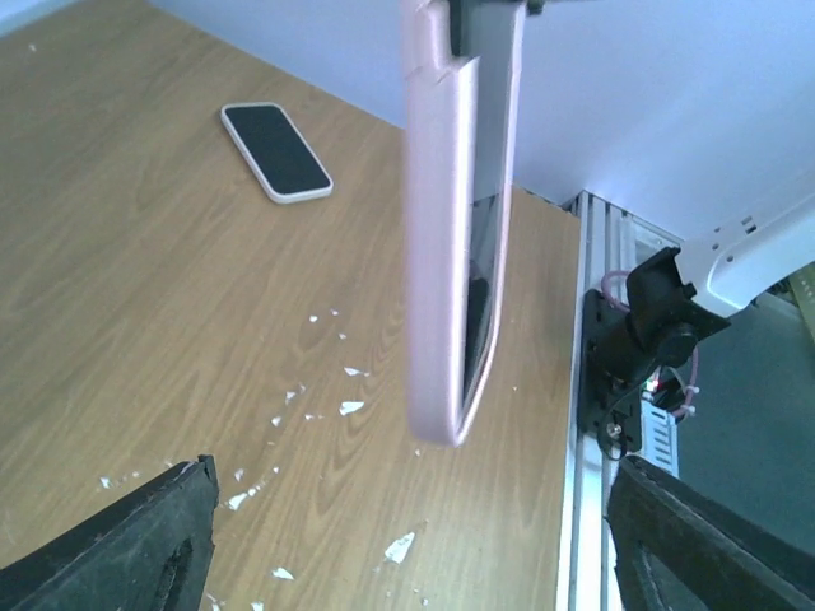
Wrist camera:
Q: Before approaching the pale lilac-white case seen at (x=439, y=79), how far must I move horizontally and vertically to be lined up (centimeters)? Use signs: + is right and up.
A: (+1, +7)
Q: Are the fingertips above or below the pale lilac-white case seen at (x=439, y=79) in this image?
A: below
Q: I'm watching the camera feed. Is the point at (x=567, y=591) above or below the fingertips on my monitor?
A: below
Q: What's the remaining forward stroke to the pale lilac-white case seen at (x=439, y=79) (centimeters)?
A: 2
